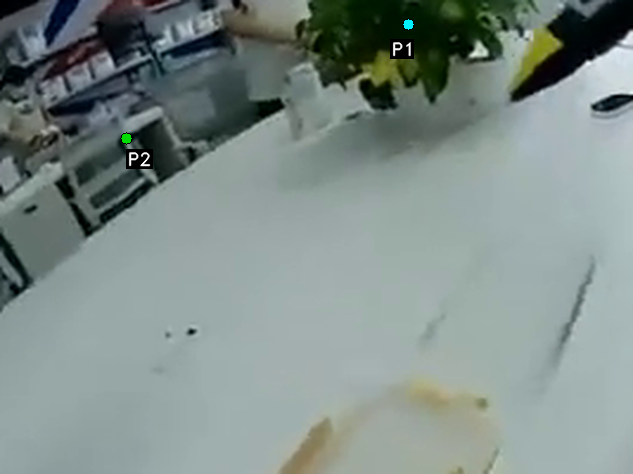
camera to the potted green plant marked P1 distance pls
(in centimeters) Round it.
72 cm

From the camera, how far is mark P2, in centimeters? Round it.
303 cm

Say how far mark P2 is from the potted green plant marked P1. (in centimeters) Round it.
269 cm

